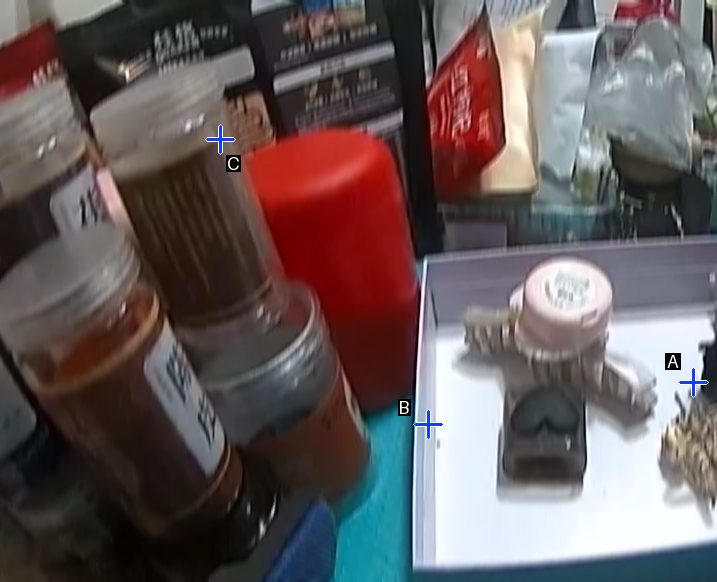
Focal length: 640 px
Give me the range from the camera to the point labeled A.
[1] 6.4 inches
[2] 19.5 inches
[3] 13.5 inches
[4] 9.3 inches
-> [3]
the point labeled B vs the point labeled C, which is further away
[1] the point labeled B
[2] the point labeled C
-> [1]
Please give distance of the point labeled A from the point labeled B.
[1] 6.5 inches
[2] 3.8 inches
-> [1]
